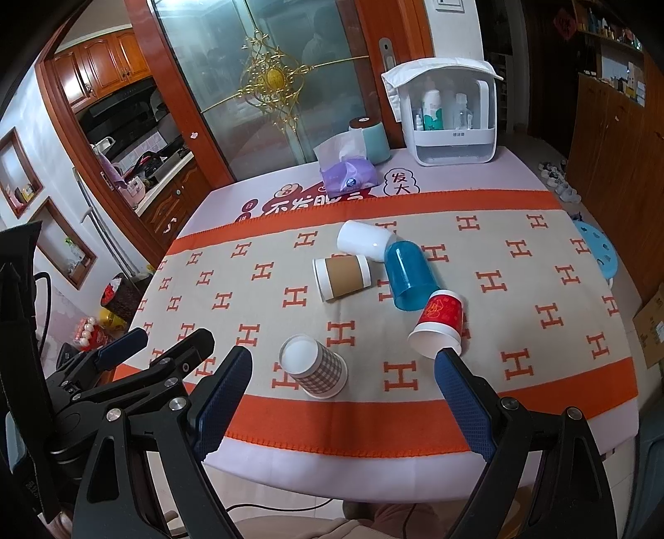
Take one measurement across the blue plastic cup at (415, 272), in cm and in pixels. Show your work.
True size: about 7.0 cm
Edges: (388, 280), (431, 269)
Apparent size = sqrt((431 - 388)^2 + (280 - 269)^2) = 44 px
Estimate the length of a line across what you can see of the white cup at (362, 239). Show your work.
True size: about 9.6 cm
Edges: (338, 232), (387, 246)
Apparent size = sqrt((387 - 338)^2 + (246 - 232)^2) = 51 px
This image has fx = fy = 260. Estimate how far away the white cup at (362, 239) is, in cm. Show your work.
Depth = focal length * true size / apparent size = 260 * 9.6 / 51 = 48.9 cm
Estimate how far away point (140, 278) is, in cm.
162.9
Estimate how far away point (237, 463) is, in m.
0.301
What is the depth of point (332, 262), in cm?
41.5
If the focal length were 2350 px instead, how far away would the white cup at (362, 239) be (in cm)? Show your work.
Depth = focal length * true size / apparent size = 2350 * 9.6 / 51 = 442.4 cm
